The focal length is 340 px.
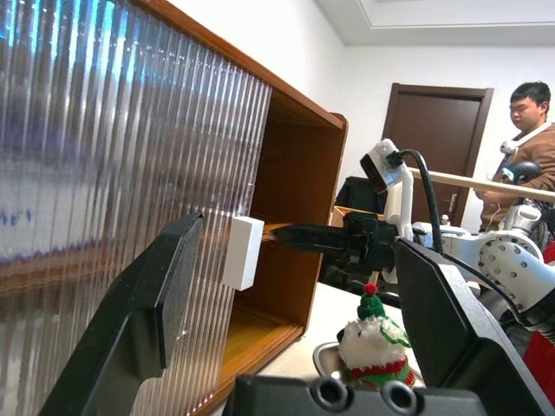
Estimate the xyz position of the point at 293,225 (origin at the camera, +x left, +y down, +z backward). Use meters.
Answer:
(-0.016, 0.015, -0.323)

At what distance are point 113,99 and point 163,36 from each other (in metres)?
0.048

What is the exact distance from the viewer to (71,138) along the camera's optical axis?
160 mm

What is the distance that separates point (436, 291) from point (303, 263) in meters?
0.411

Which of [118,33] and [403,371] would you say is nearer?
[118,33]

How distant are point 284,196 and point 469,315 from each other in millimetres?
426

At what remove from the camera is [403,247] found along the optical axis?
108 mm

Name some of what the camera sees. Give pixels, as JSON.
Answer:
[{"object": "person", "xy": [524, 147]}]

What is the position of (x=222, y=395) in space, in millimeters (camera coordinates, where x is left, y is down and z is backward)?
(52, 180, -327)

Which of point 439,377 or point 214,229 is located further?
point 214,229

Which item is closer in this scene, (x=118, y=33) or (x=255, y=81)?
(x=118, y=33)

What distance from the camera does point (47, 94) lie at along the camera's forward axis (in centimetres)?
14.6

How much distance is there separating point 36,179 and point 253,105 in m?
0.167

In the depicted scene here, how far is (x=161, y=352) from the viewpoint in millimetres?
77

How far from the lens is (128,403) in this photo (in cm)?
7.2

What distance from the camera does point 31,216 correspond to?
152mm

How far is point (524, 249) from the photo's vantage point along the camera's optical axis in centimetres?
32.5

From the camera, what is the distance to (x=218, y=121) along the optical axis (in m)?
0.246
